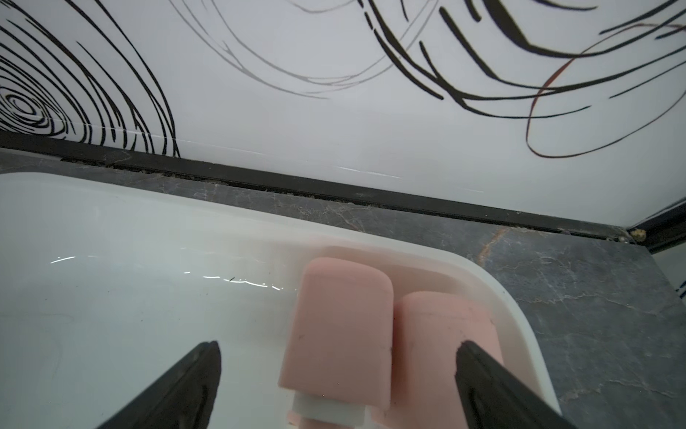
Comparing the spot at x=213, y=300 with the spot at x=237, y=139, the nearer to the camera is the spot at x=213, y=300.
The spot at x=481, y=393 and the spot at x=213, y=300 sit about 0.18 m from each other.
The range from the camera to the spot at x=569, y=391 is 0.21 m.
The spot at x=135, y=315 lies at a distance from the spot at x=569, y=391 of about 0.34 m.
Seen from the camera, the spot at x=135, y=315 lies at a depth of 0.17 m.
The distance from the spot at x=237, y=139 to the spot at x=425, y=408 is 0.27 m.
